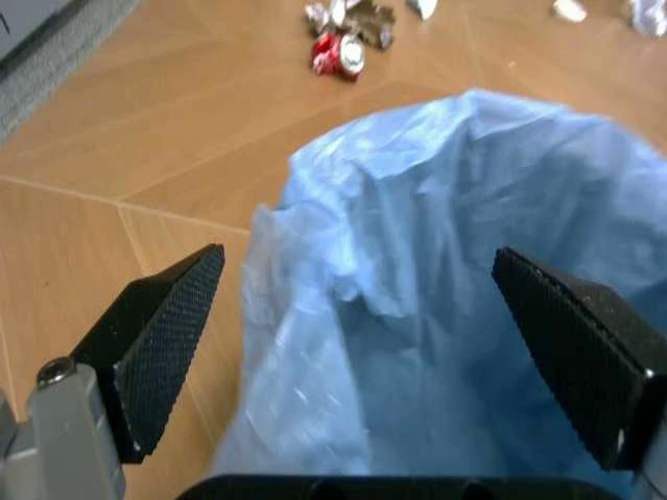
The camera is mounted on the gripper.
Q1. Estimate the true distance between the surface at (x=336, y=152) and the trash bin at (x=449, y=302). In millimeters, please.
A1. 153 mm

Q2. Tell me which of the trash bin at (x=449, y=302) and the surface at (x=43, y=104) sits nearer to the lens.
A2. the trash bin at (x=449, y=302)

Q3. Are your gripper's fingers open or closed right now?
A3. Open, with a wide gap.

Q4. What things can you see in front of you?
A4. A bin with a plastic liner, a crushed can, crumpled litter and a wood-look surface.

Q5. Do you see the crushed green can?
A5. There's a crushed can, but it's red and silver, not green.

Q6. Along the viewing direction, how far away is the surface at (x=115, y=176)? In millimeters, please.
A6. 464 mm

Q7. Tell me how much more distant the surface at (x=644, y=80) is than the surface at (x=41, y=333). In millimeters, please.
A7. 506 mm

